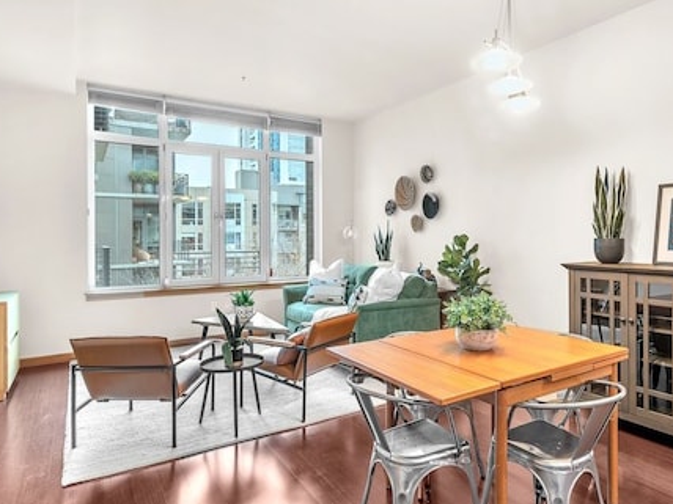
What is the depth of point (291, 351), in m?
3.449
